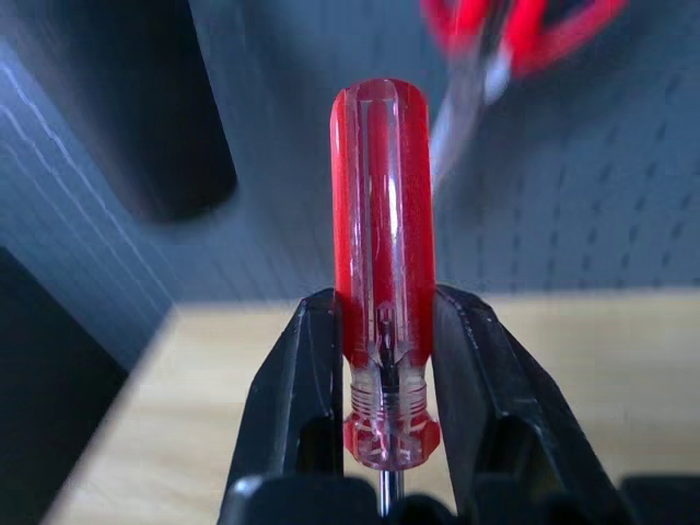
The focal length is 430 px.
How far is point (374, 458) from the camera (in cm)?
9.9
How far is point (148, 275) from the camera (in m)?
0.437
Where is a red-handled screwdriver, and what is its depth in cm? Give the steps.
Location: (382, 272)
Edge pixels: (378, 79), (391, 469)
Span in the image = sqrt((391 - 378)**2 + (469 - 79)**2) = 390 px
Actual span ~ 9.2 cm
Depth = focal length * actual span / span in the image = 430 * 9.2 / 390 = 10.1 cm
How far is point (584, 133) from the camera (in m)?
0.239
